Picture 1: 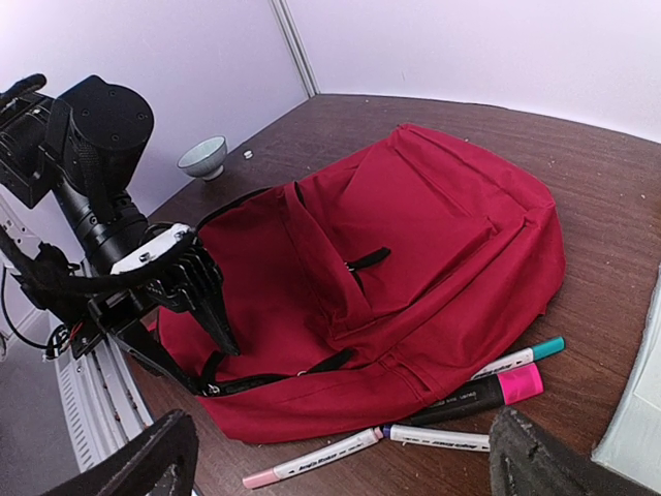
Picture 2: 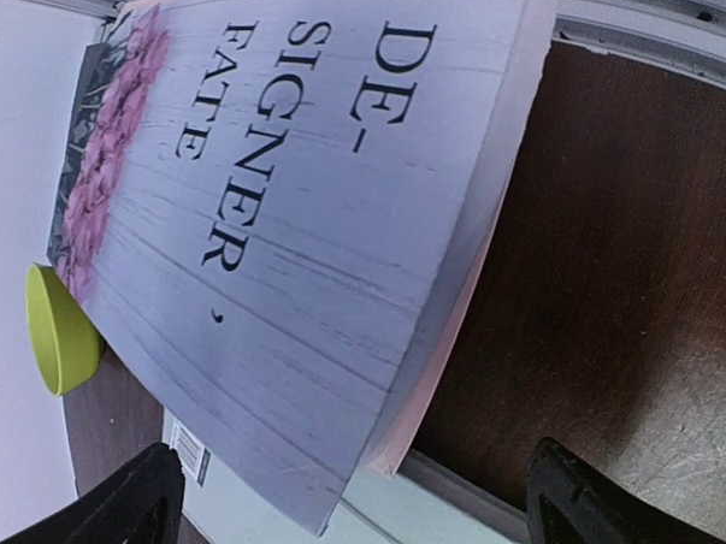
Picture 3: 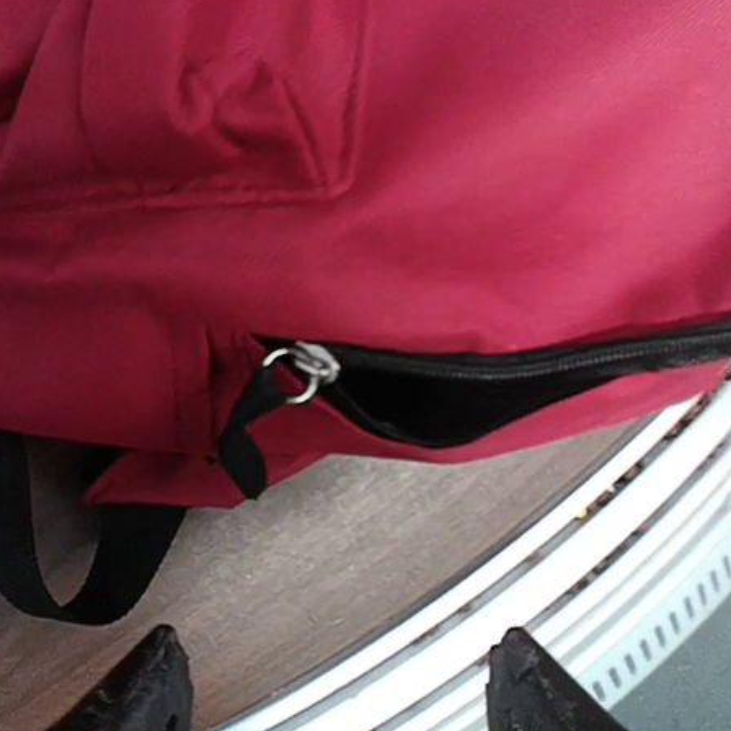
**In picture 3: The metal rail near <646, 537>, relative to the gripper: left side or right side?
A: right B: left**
A

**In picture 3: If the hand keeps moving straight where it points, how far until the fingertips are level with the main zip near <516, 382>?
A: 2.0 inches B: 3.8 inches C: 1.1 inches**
A

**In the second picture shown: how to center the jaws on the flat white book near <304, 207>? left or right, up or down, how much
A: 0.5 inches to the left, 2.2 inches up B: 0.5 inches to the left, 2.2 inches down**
A

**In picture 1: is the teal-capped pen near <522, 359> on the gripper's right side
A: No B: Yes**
B

